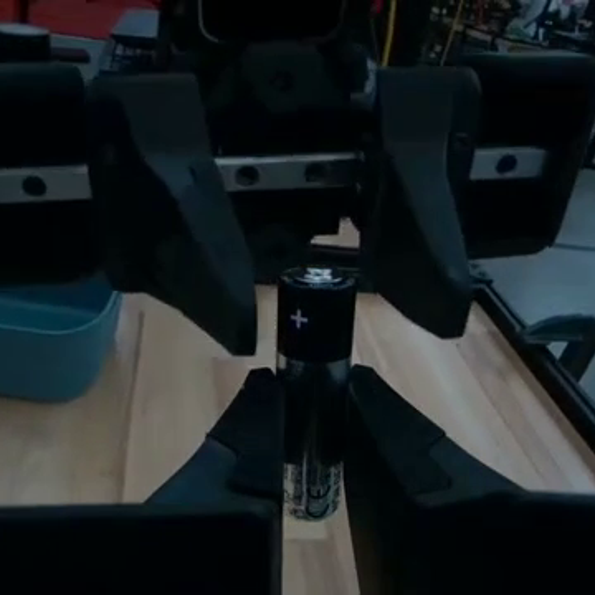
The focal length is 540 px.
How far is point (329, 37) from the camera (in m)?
0.163
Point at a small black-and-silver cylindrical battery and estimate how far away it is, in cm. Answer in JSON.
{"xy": [316, 288], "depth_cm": 9.3}
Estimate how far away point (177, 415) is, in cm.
41.8
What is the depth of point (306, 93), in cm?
16.0
